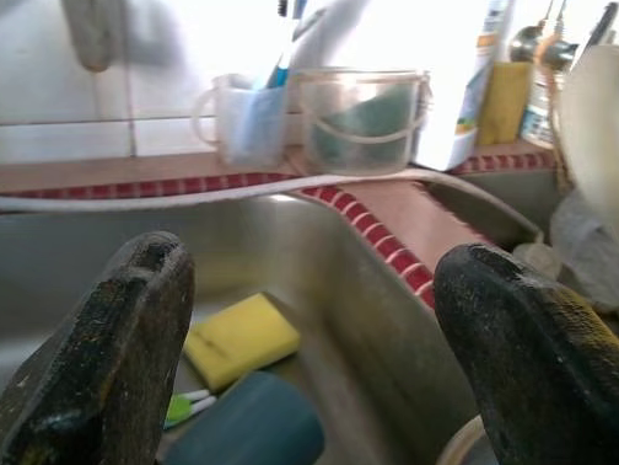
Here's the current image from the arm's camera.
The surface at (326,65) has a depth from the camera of 50.3 cm.
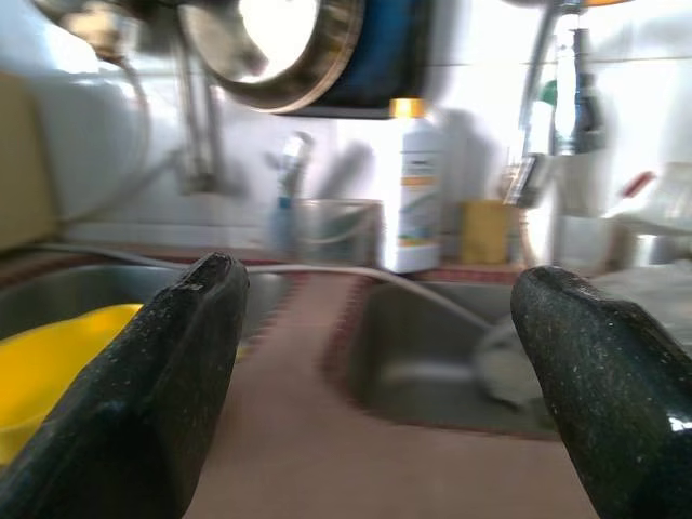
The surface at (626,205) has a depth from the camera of 57.3 cm.
